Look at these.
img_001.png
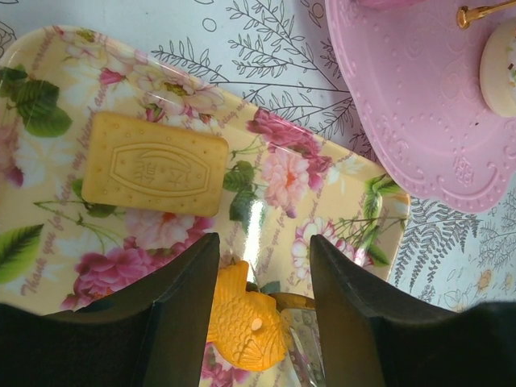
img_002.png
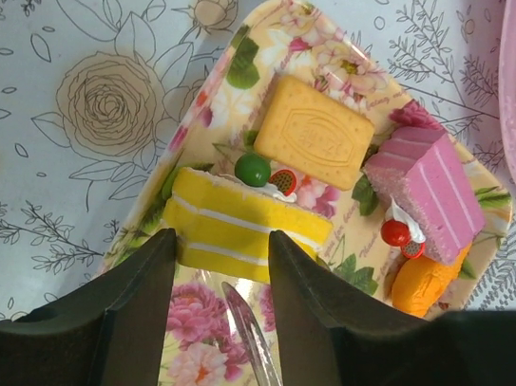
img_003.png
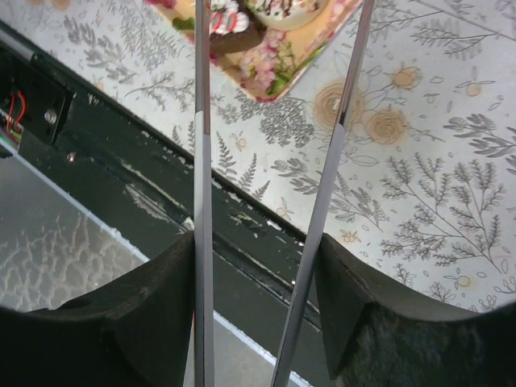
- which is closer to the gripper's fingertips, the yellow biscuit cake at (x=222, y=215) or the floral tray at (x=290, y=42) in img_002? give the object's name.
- The yellow biscuit cake.
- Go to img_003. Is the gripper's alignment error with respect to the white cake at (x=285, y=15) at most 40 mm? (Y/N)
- Y.
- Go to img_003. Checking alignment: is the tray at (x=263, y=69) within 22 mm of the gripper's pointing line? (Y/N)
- N.
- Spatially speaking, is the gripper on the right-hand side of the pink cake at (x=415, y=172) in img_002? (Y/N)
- N.
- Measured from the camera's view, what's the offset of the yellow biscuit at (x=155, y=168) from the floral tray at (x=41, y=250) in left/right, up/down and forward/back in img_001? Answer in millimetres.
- 42 mm right / 32 mm up / 8 mm forward.
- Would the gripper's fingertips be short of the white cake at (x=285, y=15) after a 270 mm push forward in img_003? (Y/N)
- N.
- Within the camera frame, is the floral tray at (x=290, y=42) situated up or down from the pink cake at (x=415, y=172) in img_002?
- Up.
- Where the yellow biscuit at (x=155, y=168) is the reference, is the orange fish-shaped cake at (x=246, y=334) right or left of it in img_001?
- Right.
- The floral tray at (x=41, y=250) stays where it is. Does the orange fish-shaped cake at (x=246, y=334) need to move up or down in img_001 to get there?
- Up.
